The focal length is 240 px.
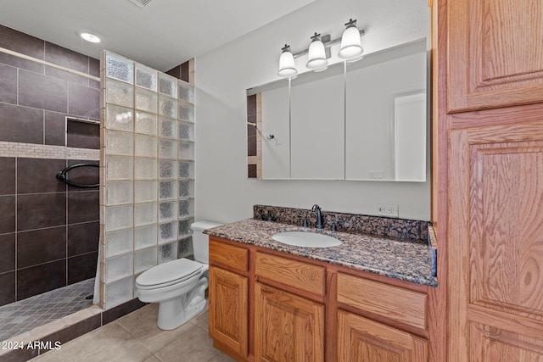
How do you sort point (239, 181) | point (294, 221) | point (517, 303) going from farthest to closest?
point (239, 181), point (294, 221), point (517, 303)

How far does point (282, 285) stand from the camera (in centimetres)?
123

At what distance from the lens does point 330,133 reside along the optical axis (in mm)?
1643

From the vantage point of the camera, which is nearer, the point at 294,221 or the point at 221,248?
the point at 221,248

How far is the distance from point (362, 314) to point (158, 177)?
6.55ft

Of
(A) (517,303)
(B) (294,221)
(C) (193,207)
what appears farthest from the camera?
(C) (193,207)

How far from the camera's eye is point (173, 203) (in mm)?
2400

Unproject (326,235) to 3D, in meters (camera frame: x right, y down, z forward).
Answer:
(0.34, 0.34, 1.47)

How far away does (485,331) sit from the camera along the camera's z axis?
759 millimetres

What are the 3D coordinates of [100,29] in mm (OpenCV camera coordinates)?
(-1466, -1303, 2033)

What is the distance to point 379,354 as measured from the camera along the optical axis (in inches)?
37.5

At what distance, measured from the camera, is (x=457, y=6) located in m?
0.77

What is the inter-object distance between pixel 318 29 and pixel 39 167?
2738 mm

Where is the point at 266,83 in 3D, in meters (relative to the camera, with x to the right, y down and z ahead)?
(-0.04, -0.80, 1.94)

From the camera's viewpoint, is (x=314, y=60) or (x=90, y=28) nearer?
(x=314, y=60)

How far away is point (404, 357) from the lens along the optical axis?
903mm

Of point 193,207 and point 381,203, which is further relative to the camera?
point 193,207

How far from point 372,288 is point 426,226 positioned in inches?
23.5

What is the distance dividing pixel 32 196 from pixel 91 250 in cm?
77

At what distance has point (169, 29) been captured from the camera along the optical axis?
204 centimetres

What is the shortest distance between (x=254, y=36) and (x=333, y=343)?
2.27 m

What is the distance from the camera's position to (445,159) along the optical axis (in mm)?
819

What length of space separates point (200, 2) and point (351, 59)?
1.18 meters
